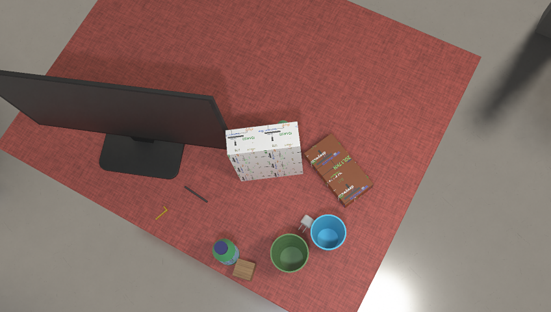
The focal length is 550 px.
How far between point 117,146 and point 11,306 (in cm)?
97.8

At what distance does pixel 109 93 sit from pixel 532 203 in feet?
5.17

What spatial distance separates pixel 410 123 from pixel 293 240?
0.44 m

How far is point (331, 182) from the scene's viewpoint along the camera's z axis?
4.523 ft

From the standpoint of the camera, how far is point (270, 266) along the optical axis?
1367 mm

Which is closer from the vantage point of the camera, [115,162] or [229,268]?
[229,268]

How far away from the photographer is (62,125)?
4.643 feet

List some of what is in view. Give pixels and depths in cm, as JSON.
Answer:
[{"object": "box", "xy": [265, 151], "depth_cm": 121.9}, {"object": "bottle", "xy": [225, 251], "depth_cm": 126.0}, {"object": "cup", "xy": [328, 232], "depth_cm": 137.7}, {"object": "block", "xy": [244, 270], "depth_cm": 133.4}]

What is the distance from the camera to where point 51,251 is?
6.861 feet

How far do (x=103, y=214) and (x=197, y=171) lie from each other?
82.5cm

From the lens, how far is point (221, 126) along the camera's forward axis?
4.003 ft

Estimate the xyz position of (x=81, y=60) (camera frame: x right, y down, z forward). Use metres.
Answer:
(-0.555, -0.274, 1.580)

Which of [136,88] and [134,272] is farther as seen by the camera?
[134,272]

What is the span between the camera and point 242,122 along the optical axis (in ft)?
4.88

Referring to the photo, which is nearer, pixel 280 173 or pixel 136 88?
pixel 136 88

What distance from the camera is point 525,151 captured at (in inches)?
81.37

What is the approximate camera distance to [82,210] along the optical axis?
6.987ft

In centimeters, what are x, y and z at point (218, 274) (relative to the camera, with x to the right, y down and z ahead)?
(-20.8, 43.3, 201.8)
